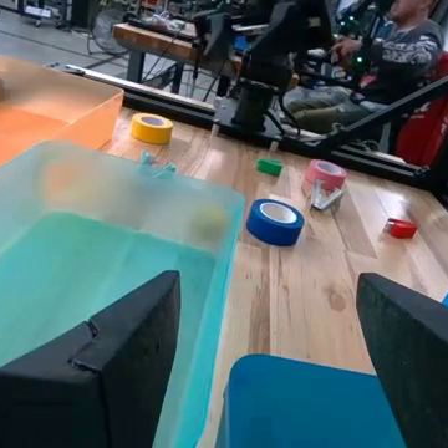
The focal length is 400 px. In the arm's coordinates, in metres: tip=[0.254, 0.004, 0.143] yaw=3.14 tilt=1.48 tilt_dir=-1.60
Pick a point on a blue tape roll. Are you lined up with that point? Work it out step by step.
Blue tape roll: at (274, 224)
Going straight down, the gripper lands: below the picture
Offset right in the picture ≈ 0.057 m
Offset up in the picture ≈ 0.281 m
Picture right, in the arm's axes = (cos(yaw), sin(yaw)) = (cos(3.14), sin(3.14)) = (-1.000, 0.002)
Picture up, in the arm's axes = (-sin(yaw), cos(yaw)) = (-0.002, -1.000)
Move = offset right · picture right + offset up · picture up = 0.057 · (-1.000, 0.002) + 0.281 · (-0.002, -1.000) = (-0.058, -0.281) m
Target = tip + move = (0.254, 0.004) + (-0.058, -0.281) = (0.196, -0.277) m
Length of the move = √((-0.058)² + (-0.281)²) = 0.287 m
Lined up (within 0.02 m)? 0.287 ≥ 0.02, so no
